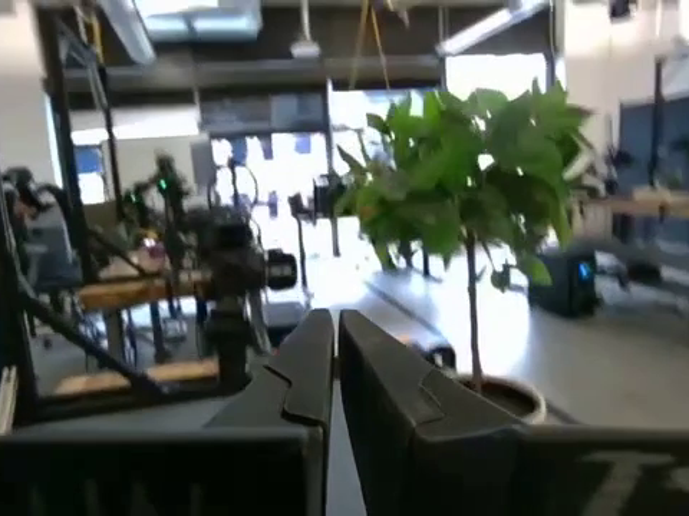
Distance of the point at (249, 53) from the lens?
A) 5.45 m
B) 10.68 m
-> A
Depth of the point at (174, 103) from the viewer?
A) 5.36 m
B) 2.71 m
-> A
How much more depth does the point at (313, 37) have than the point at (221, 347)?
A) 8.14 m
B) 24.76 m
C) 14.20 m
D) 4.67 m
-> D
